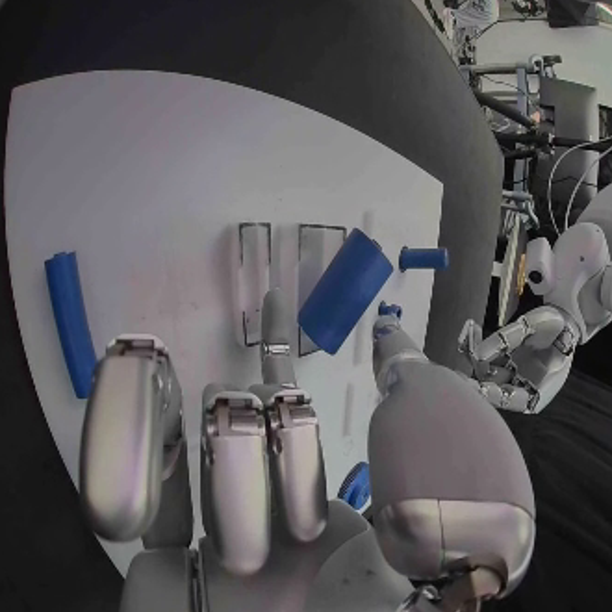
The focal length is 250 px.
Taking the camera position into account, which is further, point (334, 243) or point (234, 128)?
point (334, 243)

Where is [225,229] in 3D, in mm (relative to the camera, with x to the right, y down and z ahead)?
(-44, -34, 133)

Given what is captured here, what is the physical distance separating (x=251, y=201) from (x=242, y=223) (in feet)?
0.06

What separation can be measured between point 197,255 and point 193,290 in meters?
0.01

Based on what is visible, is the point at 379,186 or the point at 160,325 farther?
the point at 379,186

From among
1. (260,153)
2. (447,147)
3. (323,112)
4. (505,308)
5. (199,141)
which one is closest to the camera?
(199,141)

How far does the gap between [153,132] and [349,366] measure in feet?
0.65

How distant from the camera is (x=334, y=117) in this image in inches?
6.73

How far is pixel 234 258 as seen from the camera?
0.455 ft

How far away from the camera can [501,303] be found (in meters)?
1.16

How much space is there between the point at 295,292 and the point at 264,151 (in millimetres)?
74

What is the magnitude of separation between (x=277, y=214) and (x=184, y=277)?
0.06m

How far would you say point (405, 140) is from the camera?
22.7cm

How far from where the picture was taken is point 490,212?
1.555ft

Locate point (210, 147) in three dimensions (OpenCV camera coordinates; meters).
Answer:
(-0.050, -0.068, 0.119)

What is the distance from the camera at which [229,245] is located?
135 mm

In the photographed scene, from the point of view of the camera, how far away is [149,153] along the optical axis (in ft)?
0.33

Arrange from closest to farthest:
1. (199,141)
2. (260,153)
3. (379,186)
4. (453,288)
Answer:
(199,141)
(260,153)
(379,186)
(453,288)

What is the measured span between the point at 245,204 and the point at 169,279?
0.172 ft

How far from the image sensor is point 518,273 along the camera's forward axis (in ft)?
4.17

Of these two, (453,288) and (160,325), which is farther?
(453,288)

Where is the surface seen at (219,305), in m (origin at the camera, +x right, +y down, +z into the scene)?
(-0.049, -0.001, 0.138)

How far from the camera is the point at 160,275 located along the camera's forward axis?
0.12m
